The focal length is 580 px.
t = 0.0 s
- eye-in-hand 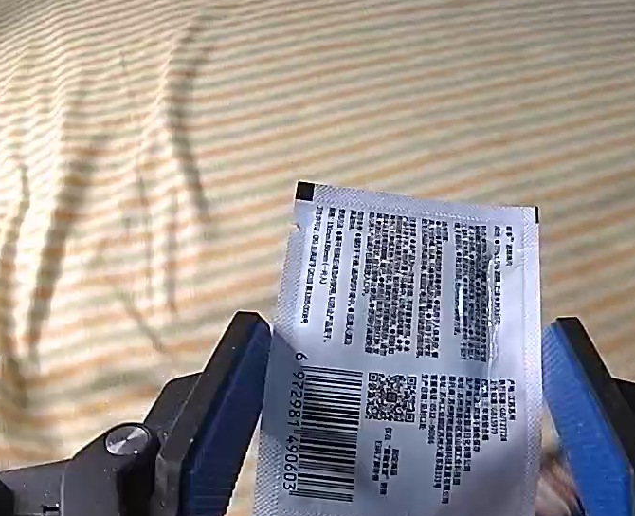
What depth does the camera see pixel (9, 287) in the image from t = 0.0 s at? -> 243 mm
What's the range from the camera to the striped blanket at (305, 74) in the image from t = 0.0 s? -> 298 mm
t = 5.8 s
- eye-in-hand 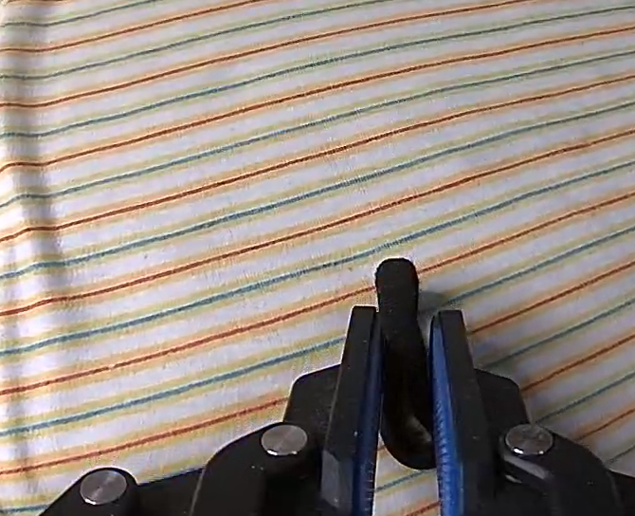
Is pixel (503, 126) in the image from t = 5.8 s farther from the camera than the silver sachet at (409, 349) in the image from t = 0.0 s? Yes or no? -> yes
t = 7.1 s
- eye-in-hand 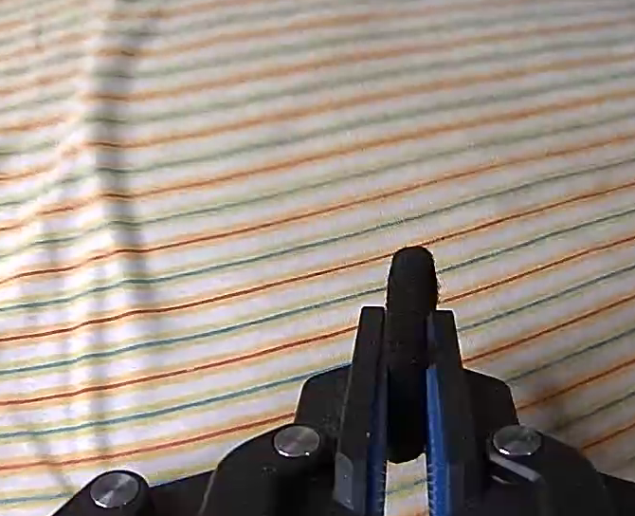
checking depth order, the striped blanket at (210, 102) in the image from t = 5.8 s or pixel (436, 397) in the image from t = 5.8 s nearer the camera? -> pixel (436, 397) in the image from t = 5.8 s
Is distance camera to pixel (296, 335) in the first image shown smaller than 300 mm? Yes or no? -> yes
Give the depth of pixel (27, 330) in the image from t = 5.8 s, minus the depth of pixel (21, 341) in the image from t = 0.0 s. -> -100 mm
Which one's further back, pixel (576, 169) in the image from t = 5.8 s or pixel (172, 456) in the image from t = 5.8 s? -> pixel (576, 169) in the image from t = 5.8 s
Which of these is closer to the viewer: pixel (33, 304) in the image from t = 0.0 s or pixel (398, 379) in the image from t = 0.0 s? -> pixel (398, 379) in the image from t = 0.0 s
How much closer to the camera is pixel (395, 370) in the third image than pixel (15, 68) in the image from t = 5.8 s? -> 47 mm
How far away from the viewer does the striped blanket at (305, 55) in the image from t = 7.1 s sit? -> 194 mm
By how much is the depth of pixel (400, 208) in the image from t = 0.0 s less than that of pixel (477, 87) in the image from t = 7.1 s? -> 56 mm
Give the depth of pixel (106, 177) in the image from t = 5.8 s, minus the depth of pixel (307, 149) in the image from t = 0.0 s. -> -129 mm
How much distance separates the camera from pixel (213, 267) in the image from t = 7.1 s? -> 166 mm
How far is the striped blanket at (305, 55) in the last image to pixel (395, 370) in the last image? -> 130 mm
